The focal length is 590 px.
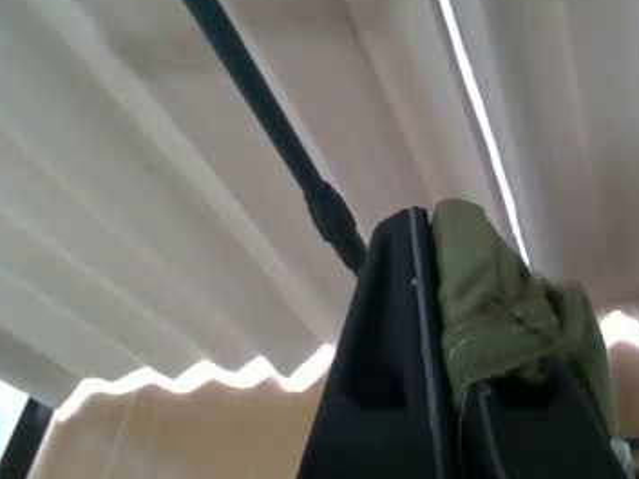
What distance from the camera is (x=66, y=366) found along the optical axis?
59.16 inches

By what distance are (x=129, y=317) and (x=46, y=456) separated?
60.7cm

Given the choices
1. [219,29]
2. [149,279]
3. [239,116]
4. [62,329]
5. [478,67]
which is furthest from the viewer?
[62,329]

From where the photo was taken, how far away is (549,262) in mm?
935

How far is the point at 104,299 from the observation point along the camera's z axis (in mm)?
1235

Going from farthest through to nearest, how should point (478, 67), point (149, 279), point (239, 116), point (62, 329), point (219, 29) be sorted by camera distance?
point (62, 329), point (149, 279), point (239, 116), point (478, 67), point (219, 29)

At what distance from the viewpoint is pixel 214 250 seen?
1.05 meters

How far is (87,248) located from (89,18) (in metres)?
0.50

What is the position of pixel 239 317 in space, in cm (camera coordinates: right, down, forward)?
(-15.7, 15.5, 120.6)

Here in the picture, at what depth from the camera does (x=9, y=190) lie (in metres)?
1.01

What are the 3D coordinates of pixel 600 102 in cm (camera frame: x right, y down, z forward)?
(34.0, -16.8, 69.4)

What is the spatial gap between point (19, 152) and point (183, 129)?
0.29 metres

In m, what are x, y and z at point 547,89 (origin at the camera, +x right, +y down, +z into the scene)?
(0.276, -0.183, 0.700)

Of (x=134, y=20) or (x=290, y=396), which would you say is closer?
(x=134, y=20)

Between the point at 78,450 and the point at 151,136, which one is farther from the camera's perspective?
the point at 78,450

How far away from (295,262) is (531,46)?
53.6 centimetres

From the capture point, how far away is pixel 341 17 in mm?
688

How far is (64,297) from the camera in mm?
1247

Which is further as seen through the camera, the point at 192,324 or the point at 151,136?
the point at 192,324

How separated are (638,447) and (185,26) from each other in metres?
0.96

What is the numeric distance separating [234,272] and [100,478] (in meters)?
0.76

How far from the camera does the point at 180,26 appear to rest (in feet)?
2.35

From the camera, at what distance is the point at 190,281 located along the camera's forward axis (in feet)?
3.68
